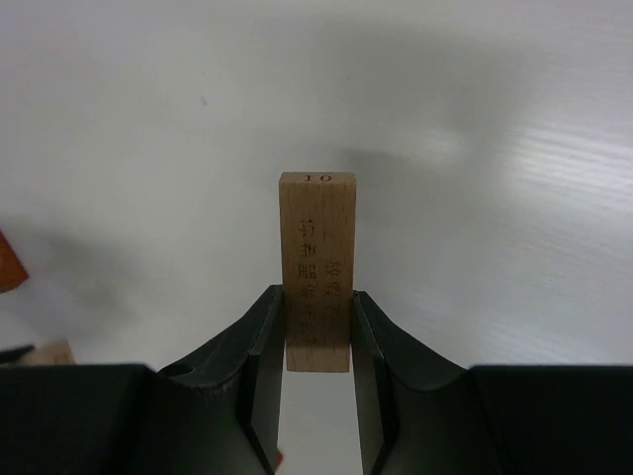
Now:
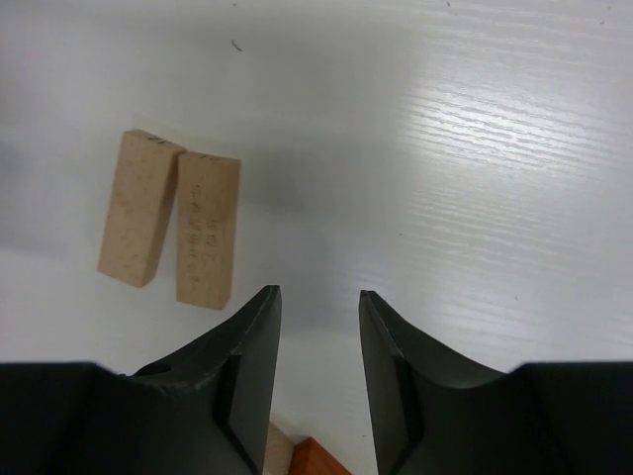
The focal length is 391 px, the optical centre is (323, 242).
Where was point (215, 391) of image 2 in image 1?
on the gripper
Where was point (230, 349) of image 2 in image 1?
on the gripper
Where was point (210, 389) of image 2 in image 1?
on the gripper
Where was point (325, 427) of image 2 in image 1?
hidden
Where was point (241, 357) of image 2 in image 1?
on the gripper
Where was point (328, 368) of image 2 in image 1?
hidden
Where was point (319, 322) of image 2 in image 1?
hidden
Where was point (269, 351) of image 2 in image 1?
on the gripper
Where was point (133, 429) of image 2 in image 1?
on the gripper
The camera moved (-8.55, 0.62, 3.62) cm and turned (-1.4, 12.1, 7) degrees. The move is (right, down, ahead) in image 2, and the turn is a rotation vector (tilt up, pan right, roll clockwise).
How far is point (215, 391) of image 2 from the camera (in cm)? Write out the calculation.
Match in image 1: it moves with the camera, so can't triangulate
Depth by eye ≈ 6.3 cm
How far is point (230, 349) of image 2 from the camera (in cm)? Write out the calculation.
Match in image 1: it moves with the camera, so can't triangulate
Depth by eye ≈ 8.5 cm
